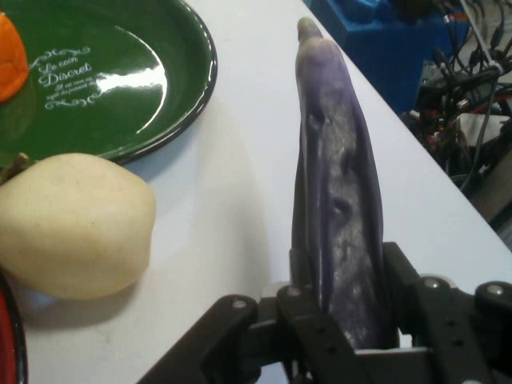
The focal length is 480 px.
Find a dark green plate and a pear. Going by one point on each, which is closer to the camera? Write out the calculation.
Dark green plate: at (123, 76), depth: about 38.4 cm
Pear: at (77, 214), depth: about 23.7 cm
Depths: 23.7 < 38.4
Closer: pear
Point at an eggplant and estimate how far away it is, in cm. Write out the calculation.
Pixel: (337, 227)
Opposite edges: (295, 189), (376, 179)
Apparent size = sqrt((376 - 295)^2 + (189 - 179)^2) = 82 px
Actual size: about 3.1 cm
Distance from the camera = focal length * actual size / apparent size = 480 * 3.1 / 82 = 18.1 cm
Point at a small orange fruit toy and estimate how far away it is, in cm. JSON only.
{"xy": [13, 56], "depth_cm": 34.1}
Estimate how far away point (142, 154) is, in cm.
31.3
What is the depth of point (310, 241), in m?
0.171
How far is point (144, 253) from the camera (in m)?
0.264
